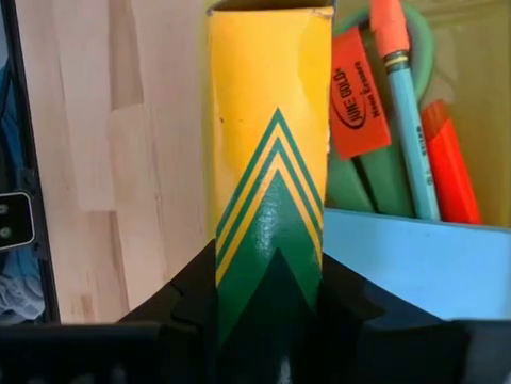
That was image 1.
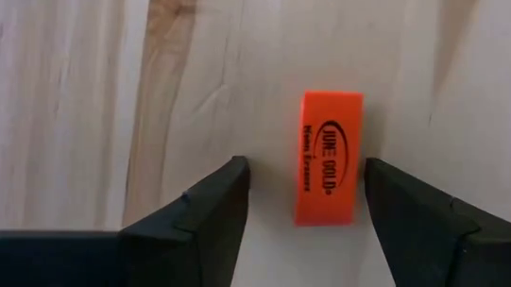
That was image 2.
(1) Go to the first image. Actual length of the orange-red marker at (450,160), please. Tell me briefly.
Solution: Approximately 4.5 centimetres.
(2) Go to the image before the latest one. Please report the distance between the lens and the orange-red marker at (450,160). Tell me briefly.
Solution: 12.5 centimetres, roughly.
